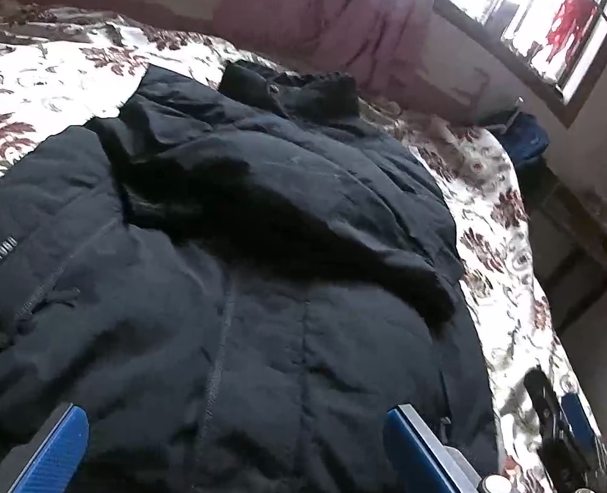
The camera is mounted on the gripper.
The point at <521, 360> is at a depth of 20.0 in.
Depth comparison of the point at <215, 325> and the point at <523, 470>: the farther is the point at <523, 470>.
The photo places the point at <26, 122> at a depth of 11.9 in.
Measured from the camera, the point at <390, 386> is 9.1 in away.
Of the two, the point at <38, 389> and the point at <338, 348>, the one nearest the camera is the point at <38, 389>.
The distance from the point at <26, 122> to the point at <523, 470> is 28.7 in.
